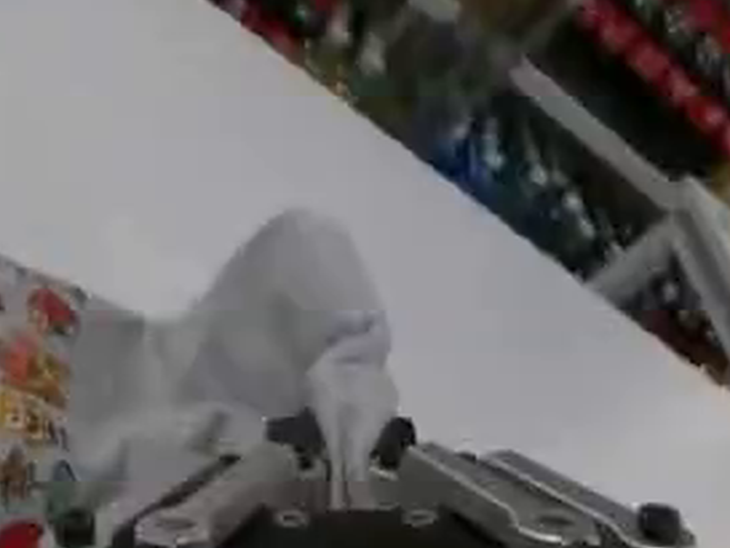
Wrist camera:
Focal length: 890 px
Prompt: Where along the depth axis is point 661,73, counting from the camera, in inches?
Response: 54.4 in

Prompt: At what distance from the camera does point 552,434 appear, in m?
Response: 0.481 m

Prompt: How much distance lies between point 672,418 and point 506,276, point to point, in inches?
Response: 6.1 in

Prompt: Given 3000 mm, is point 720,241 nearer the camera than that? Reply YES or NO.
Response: YES

